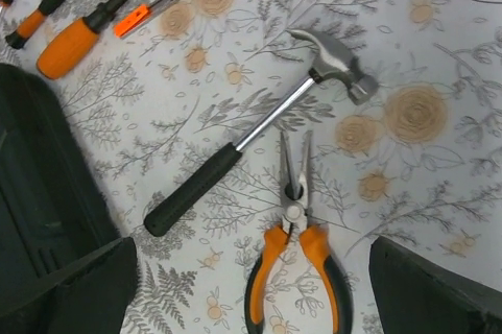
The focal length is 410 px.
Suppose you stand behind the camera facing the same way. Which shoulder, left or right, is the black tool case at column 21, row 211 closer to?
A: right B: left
B
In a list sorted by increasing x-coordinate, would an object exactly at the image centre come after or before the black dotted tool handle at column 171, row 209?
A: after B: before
A
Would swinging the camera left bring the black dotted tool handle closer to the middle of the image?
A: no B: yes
B
